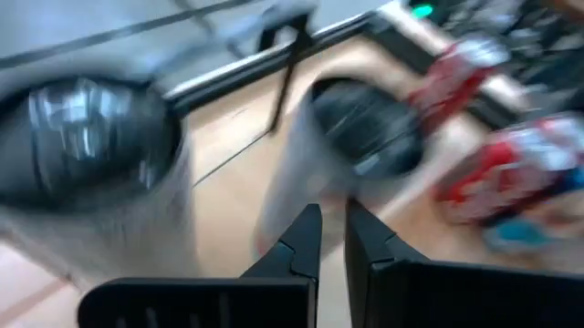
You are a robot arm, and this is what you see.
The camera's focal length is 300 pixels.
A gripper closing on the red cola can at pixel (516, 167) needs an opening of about 2.8 inches.
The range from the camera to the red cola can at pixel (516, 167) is 10.5 inches.
